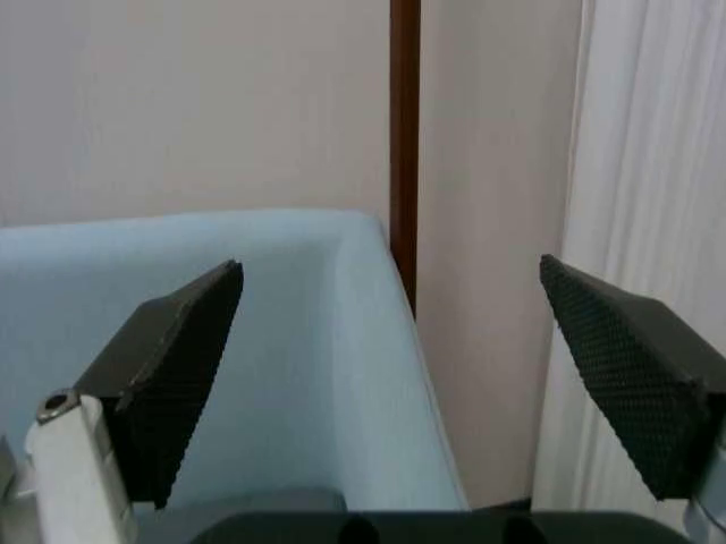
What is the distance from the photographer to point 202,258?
1.430ft
